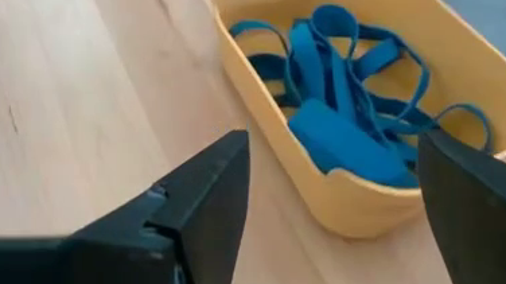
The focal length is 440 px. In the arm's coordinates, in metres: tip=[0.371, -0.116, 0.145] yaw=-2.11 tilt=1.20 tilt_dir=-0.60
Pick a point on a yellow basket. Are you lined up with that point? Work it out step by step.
Yellow basket: pixel (491, 84)
Spot straight below the gripper: below the picture
Gap right in the picture ≈ 0.133 m
Gap up in the picture ≈ 0.136 m
Picture right, in the arm's axes = (cos(yaw), sin(yaw)) = (cos(-2.11), sin(-2.11)) = (-0.513, -0.858)
Picture up, in the arm's axes = (-sin(yaw), cos(yaw)) = (0.858, -0.513)
Move = gap right × picture right + gap up × picture up = 0.133 × (-0.513, -0.858) + 0.136 × (0.858, -0.513) = (0.048, -0.184) m
Goal = tip + move = (0.371, -0.116) + (0.048, -0.184) = (0.419, -0.300) m
Length of the move = √(0.048² + (-0.184)²) = 0.190 m
Lined up (within 0.02 m)? 0.190 ≥ 0.02, so no
